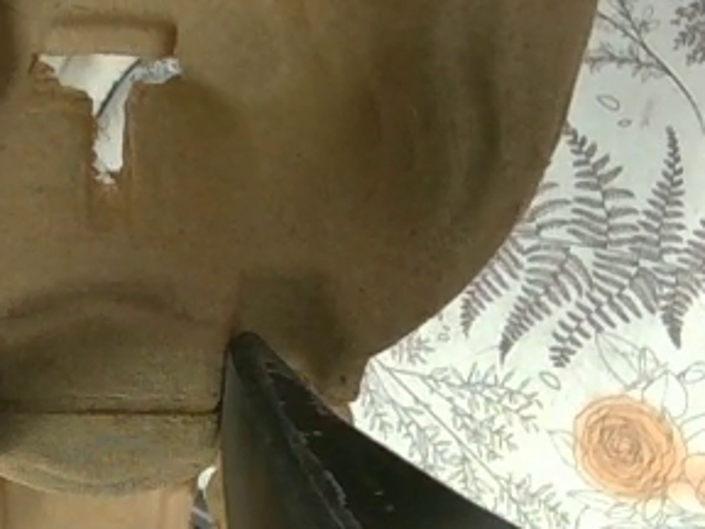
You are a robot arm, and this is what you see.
What's nearer the camera in this picture, the spot at pixel (348, 226) or the spot at pixel (679, 322)?
spot at pixel (348, 226)

Does the camera see the spot at pixel (84, 486) from a shorter distance than the spot at pixel (390, 395)? Reply YES or NO.
YES.

How far away does the spot at pixel (184, 50) sit from the point where this was shot? (in millimeters) Leave out the unit.
148

camera to the spot at pixel (69, 131) distance pls
(in millimeters) Leave out the unit.
142

What distance is there between the spot at pixel (184, 50) and the spot at pixel (348, 226)? (in millimeters) Leave out the unit.
35

